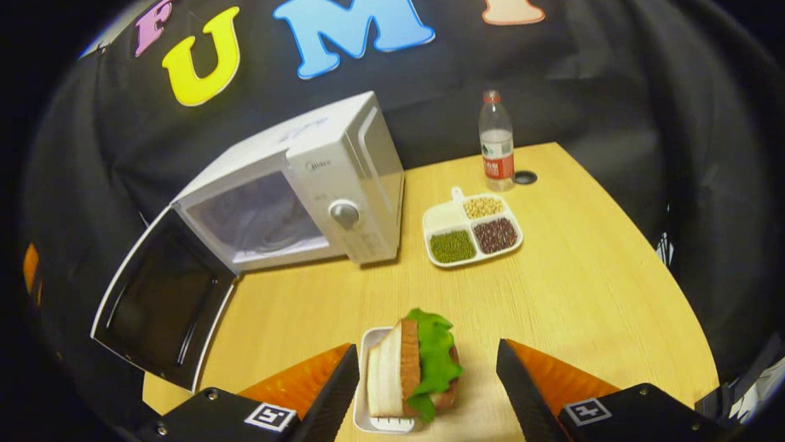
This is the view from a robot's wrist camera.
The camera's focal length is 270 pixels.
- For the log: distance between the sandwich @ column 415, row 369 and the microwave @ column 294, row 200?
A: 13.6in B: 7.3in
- A
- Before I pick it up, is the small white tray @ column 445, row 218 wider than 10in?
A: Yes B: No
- B
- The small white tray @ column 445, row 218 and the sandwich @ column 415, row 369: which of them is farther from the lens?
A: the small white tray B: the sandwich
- A
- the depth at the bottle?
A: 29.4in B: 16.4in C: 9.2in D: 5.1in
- B
